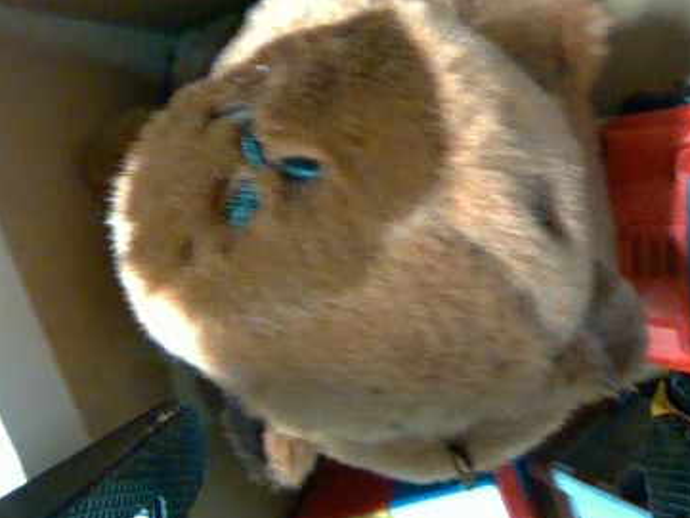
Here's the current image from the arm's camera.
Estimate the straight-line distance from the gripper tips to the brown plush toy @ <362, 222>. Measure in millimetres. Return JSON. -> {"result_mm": 42}
